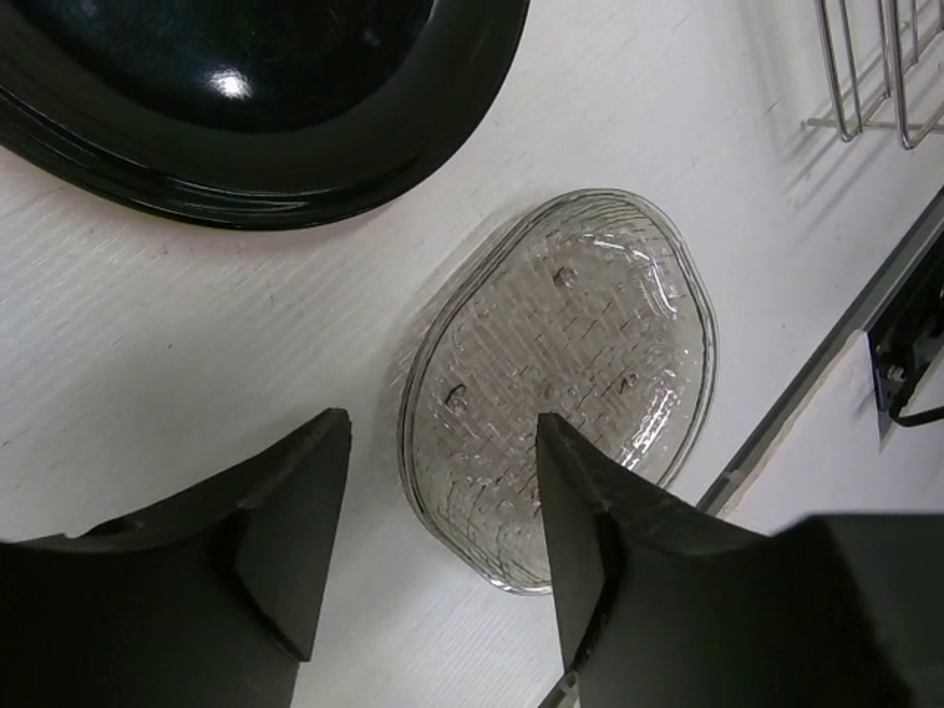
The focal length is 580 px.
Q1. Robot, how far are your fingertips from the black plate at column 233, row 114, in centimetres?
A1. About 8.8 cm.

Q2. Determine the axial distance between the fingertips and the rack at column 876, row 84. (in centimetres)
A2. About 24.0 cm.

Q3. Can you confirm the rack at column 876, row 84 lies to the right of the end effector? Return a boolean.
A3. True

